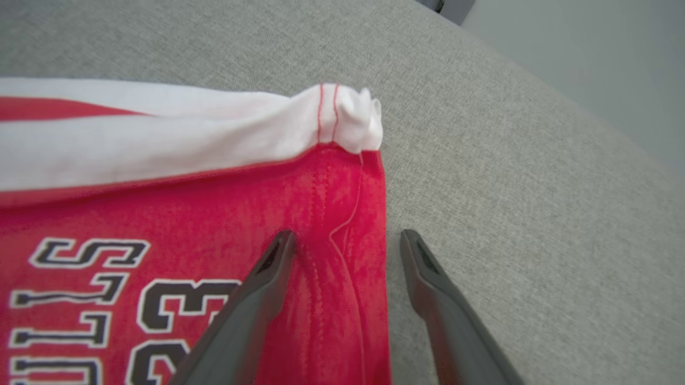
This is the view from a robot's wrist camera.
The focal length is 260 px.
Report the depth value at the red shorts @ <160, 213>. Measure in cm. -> 9.3cm
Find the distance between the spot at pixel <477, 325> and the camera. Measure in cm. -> 6.5cm
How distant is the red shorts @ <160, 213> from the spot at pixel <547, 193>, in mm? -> 165mm
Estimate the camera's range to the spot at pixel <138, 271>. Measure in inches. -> 3.4in
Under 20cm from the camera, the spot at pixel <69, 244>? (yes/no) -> Yes
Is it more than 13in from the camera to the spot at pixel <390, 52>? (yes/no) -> No
